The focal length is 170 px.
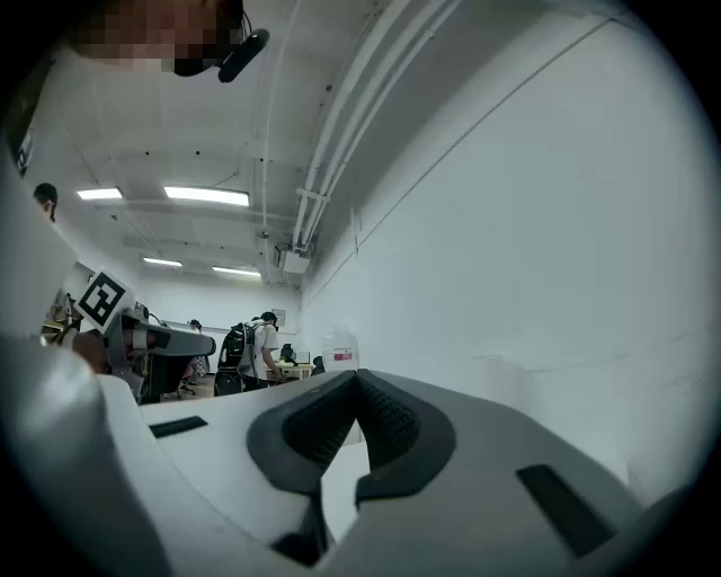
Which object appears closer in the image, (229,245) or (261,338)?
(261,338)

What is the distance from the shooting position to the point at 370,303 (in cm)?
144.0

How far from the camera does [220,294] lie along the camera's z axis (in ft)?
16.90

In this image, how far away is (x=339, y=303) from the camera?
7.159ft

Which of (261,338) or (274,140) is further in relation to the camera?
(274,140)

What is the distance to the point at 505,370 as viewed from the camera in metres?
0.46

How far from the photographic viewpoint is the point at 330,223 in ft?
9.91

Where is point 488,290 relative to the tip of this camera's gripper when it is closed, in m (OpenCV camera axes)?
(0.514, -0.031, 0.467)

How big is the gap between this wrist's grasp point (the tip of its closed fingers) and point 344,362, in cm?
151.1

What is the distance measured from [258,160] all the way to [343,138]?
194.5cm

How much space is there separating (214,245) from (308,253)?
9.751ft

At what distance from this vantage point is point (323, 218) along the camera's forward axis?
3.47 metres

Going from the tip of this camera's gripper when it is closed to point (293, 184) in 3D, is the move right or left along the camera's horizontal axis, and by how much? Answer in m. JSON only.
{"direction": "left", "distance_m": 1.175}

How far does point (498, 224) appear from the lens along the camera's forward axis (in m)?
0.54

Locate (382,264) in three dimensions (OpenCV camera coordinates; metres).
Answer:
(0.184, -0.161, 1.329)

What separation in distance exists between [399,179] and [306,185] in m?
1.03

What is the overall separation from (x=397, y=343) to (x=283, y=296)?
601.9 cm

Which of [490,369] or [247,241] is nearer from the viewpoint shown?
[490,369]

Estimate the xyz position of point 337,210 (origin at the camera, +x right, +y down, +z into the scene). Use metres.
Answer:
(-0.366, -1.252, 2.708)

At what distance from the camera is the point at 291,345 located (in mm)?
5658

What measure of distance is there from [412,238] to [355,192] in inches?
58.77

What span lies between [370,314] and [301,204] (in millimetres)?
1657

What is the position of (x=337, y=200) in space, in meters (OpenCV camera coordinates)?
(-0.379, -1.473, 2.765)

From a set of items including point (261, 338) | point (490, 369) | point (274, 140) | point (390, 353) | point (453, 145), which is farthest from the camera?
point (274, 140)

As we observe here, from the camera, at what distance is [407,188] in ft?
3.62

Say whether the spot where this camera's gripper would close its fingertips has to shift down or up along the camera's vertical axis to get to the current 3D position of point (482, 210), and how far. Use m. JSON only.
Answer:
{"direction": "up", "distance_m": 0.375}

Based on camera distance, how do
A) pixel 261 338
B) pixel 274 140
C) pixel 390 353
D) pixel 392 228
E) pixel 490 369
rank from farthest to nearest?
pixel 274 140 → pixel 261 338 → pixel 392 228 → pixel 390 353 → pixel 490 369
